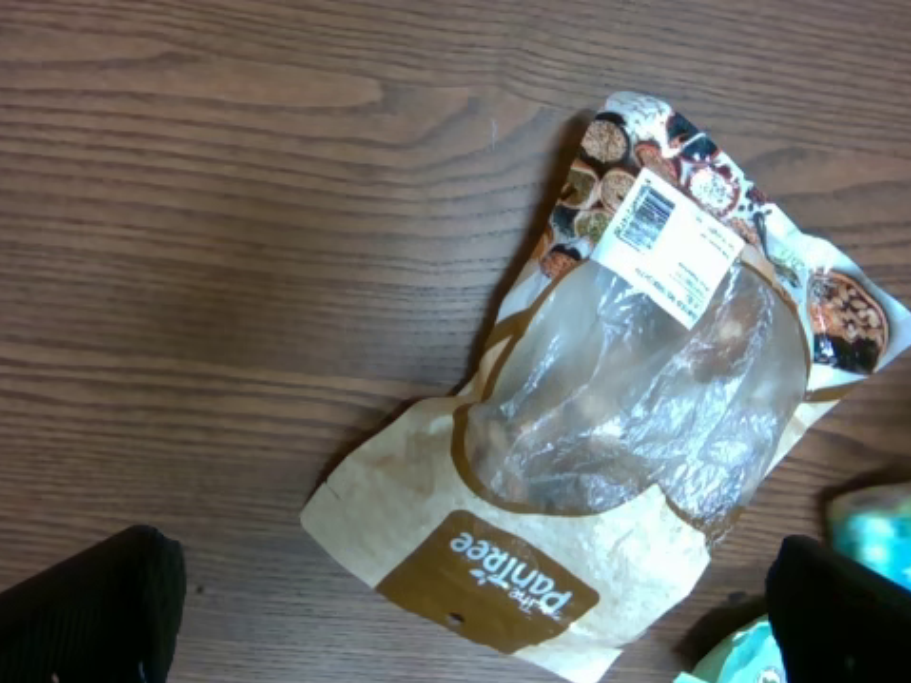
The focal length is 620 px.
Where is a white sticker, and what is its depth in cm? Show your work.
Pixel: (668, 248)
Edges: (617, 211), (717, 284)
Size in pixels = √((717 - 617)² + (284 - 211)²) = 124 px
Actual size ≈ 4.4 cm
Distance = focal length · actual size / size in pixels = 620 · 4.4 / 124 = 22.0 cm
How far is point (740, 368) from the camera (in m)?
0.224
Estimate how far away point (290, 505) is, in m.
0.263
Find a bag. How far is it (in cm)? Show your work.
Pixel: (529, 510)
Edges: (419, 614), (774, 206)
Size in pixels = √((774 - 419)² + (614 - 206)²) = 541 px
Actual size ≈ 21.2 cm
Distance = focal length · actual size / size in pixels = 620 · 21.2 / 541 = 24.3 cm
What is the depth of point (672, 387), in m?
0.221
